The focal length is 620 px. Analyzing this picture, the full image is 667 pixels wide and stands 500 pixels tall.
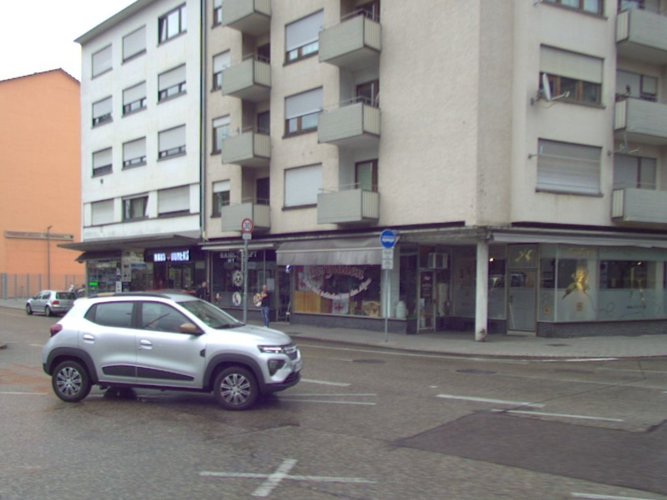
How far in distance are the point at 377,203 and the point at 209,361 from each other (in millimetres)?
14877

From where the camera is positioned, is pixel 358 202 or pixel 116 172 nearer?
pixel 358 202

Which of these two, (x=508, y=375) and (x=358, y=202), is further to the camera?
(x=358, y=202)

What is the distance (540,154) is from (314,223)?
8.37 metres

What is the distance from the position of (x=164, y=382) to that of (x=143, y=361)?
1.30 feet

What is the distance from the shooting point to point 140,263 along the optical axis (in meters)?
35.7

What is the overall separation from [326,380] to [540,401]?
11.8ft

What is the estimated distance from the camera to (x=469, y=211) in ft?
64.9

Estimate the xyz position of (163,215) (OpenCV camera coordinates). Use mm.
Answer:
(-8874, -1754, 31717)

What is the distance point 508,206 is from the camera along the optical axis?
66.6 feet

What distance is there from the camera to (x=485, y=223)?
19.8 metres

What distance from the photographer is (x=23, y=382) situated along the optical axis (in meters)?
10.1

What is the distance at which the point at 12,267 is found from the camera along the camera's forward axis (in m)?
49.5

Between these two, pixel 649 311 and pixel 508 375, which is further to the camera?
pixel 649 311

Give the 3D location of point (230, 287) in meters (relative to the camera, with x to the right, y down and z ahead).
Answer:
(-5.07, 1.77, 29.76)

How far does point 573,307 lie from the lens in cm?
2165

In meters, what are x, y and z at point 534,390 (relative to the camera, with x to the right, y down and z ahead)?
(3.17, 2.19, 10.06)

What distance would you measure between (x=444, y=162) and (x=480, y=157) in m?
1.16

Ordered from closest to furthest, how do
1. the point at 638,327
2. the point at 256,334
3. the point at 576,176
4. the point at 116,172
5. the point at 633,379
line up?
the point at 256,334, the point at 633,379, the point at 576,176, the point at 638,327, the point at 116,172

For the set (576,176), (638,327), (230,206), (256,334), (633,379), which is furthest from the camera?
(230,206)

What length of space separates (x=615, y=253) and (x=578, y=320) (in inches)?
112

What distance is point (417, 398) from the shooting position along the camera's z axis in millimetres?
9282

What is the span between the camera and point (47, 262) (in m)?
51.8
